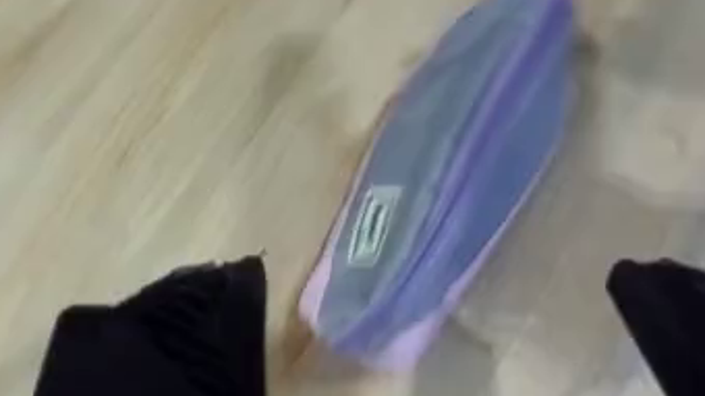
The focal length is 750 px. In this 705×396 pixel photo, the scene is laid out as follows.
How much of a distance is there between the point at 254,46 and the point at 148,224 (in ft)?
0.41

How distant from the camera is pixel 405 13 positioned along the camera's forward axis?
0.47m

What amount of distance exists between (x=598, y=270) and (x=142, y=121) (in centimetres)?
27.2

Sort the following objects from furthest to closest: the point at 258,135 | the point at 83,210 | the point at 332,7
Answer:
the point at 332,7 → the point at 258,135 → the point at 83,210

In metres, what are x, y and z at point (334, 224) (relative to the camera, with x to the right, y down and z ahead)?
(-0.010, 0.015, 0.423)

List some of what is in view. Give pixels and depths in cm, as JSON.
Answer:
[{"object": "bag", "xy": [453, 181], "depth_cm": 35.7}]

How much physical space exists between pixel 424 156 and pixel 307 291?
0.10 m

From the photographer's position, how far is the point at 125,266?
0.40 metres

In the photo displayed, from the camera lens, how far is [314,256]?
420 millimetres

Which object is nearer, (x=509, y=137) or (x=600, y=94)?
(x=509, y=137)

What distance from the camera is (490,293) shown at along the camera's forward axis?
430 millimetres

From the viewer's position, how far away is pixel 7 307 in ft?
1.26

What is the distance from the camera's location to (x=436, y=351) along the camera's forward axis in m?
0.42

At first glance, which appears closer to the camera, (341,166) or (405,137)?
(405,137)

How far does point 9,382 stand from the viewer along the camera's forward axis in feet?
1.24

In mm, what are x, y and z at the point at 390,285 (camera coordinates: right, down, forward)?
(18, 41, 361)

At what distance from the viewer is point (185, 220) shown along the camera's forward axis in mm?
413

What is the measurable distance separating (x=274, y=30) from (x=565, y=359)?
25.0 cm
